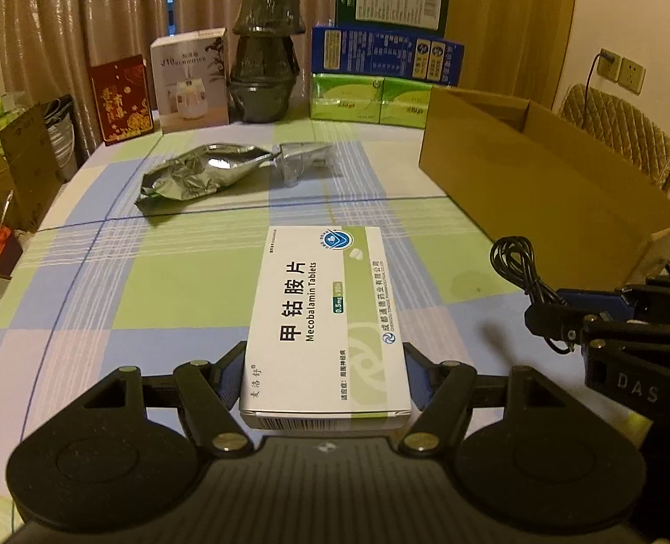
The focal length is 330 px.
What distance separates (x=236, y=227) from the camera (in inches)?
13.37

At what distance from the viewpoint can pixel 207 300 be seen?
0.871 feet

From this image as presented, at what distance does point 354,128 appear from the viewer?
1.828ft

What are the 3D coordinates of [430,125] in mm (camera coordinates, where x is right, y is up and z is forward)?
(132, 200, 402)

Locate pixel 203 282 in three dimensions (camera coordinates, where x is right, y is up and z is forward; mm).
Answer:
(-118, -10, 280)

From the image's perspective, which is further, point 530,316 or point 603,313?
point 530,316

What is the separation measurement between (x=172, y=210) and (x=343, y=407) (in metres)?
0.334

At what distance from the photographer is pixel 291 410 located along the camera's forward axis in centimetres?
11.7

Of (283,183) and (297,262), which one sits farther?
(283,183)

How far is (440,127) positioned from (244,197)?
0.266m

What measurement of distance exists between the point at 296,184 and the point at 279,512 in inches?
15.55

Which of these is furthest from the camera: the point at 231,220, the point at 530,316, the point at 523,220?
the point at 231,220

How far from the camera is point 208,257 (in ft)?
0.997

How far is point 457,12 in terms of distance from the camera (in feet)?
1.887

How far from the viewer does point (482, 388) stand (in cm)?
8.9

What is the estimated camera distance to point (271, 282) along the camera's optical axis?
16.1cm

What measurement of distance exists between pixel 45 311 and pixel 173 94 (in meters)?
0.432

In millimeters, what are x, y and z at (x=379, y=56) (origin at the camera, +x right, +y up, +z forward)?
(81, 381, 486)

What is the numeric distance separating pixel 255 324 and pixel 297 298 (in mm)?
24

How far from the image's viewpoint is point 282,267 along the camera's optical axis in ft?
0.553

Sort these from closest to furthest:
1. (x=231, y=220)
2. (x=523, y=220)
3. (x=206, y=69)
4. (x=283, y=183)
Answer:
(x=523, y=220)
(x=231, y=220)
(x=283, y=183)
(x=206, y=69)
